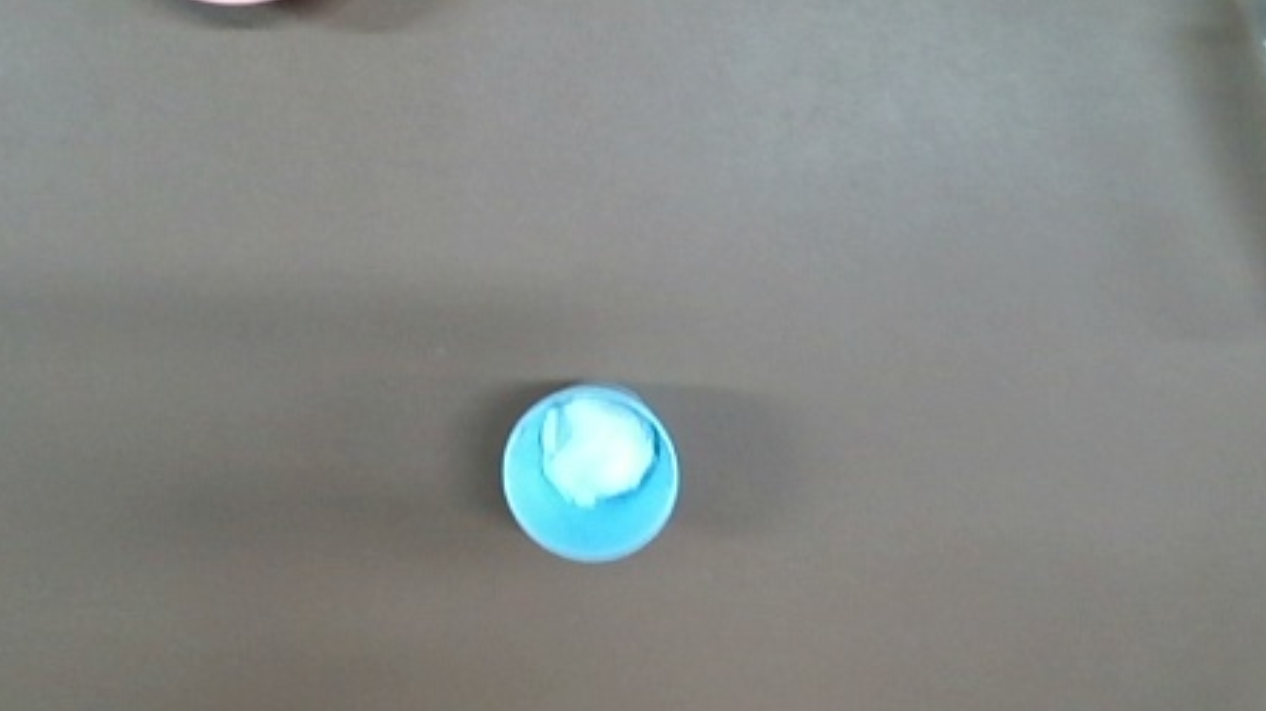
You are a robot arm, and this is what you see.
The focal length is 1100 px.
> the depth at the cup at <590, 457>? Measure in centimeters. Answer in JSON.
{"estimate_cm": 53.9}
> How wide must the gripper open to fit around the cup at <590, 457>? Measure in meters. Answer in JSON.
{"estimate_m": 0.083}
